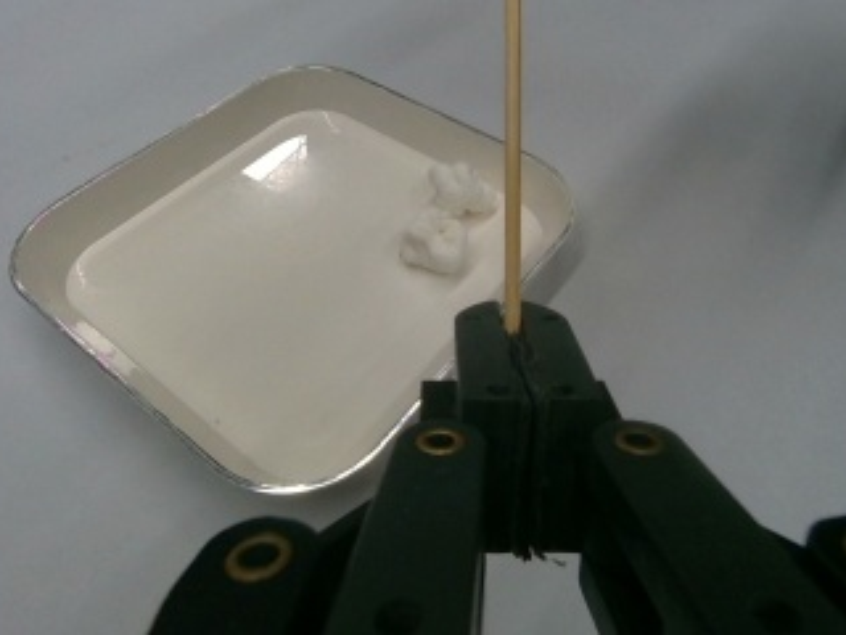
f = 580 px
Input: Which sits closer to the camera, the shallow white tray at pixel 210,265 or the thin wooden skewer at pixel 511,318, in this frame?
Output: The thin wooden skewer, it seems.
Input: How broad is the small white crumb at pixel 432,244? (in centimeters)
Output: About 2.0 cm.
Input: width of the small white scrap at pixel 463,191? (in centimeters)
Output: Around 2.0 cm, I'd say.
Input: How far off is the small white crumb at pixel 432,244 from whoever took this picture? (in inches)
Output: That's 7.7 in.
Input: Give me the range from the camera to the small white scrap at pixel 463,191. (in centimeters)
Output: The small white scrap at pixel 463,191 sits about 20.8 cm away.
